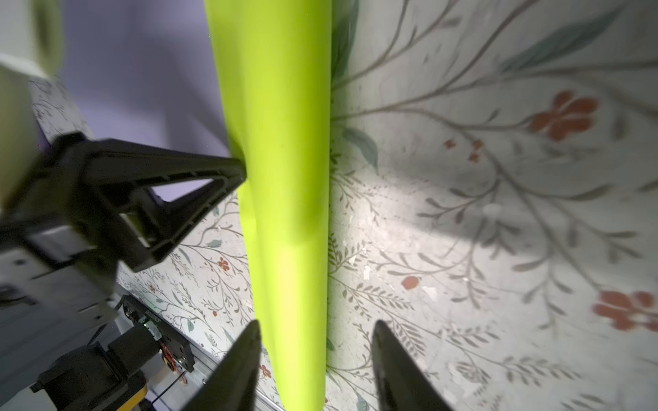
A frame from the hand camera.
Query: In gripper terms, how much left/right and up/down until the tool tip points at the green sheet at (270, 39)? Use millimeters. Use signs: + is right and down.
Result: [-20, -101]
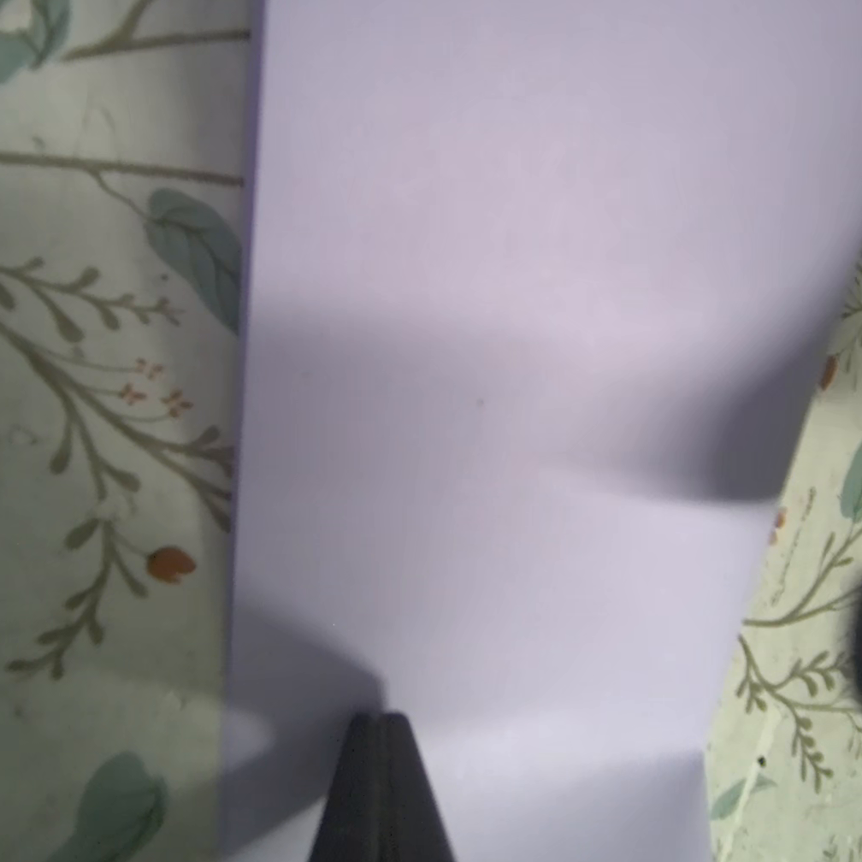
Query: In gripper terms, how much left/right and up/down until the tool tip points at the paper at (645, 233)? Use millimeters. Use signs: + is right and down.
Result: [+41, -72]
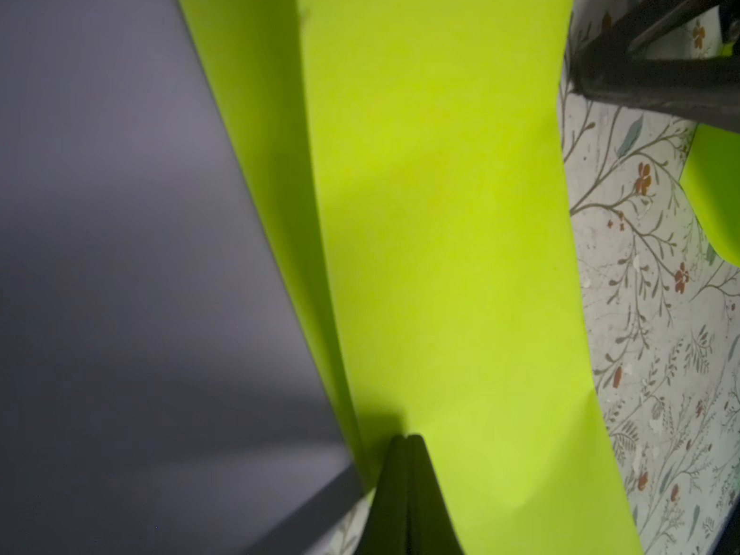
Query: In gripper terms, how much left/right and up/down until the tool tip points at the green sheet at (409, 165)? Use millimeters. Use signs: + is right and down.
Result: [+1, -74]
